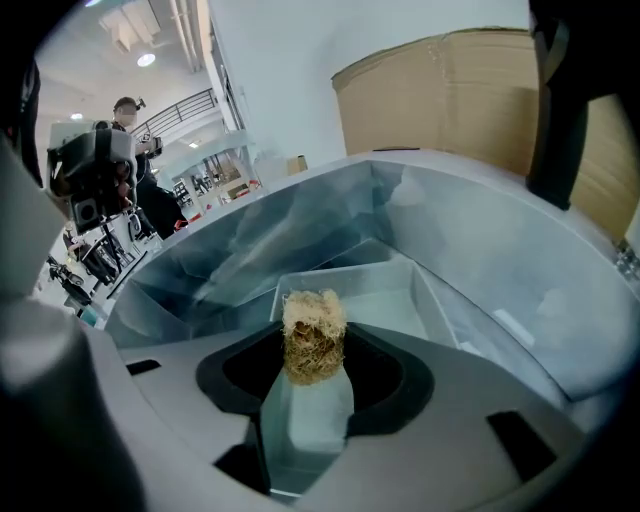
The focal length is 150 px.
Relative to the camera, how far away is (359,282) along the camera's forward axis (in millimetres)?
172

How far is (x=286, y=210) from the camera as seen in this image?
0.536ft

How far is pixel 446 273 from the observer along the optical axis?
15.4 centimetres

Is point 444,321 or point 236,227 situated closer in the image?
point 444,321

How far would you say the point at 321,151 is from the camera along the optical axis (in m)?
0.54

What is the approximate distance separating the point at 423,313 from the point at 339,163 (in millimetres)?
207

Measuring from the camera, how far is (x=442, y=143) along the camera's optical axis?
0.17 metres

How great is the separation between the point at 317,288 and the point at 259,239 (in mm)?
89

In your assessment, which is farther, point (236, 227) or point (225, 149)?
point (225, 149)

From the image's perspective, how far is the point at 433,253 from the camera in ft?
0.53

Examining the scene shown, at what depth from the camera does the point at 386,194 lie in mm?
187

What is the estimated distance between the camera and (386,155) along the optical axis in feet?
0.61

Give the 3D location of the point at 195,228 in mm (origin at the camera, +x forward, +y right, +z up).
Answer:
(130, -128, 23)

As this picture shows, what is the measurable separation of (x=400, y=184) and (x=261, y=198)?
16.0cm

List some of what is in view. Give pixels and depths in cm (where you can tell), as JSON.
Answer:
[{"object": "sink", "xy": [479, 251]}, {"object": "scrubber", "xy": [313, 326]}, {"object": "pan", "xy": [392, 301], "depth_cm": 16.2}]

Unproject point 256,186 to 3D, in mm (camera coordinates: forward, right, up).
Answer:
(647, -291, 304)

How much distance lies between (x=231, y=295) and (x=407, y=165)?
0.27m

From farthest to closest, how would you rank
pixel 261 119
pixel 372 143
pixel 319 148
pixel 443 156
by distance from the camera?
1. pixel 261 119
2. pixel 319 148
3. pixel 372 143
4. pixel 443 156
